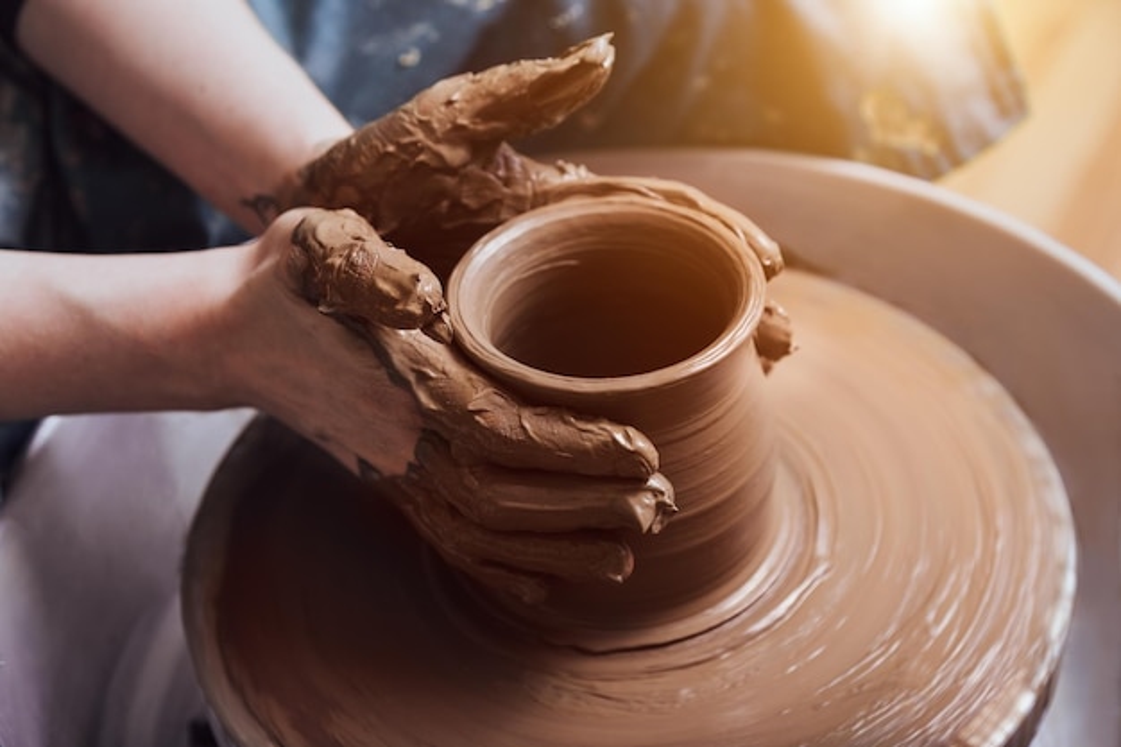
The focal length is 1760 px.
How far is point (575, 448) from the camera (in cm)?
48.1
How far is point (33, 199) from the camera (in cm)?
67.2
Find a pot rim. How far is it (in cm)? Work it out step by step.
Position in the image: (604, 210)
Opposite edges: (450, 300), (765, 289)
Apparent size = sqrt((765 - 450)^2 + (300 - 289)^2) = 315 px
Actual size: about 9.1 cm
Distance from the camera = focal length * actual size / apparent size = 1760 * 9.1 / 315 = 50.8 cm
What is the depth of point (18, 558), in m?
0.61
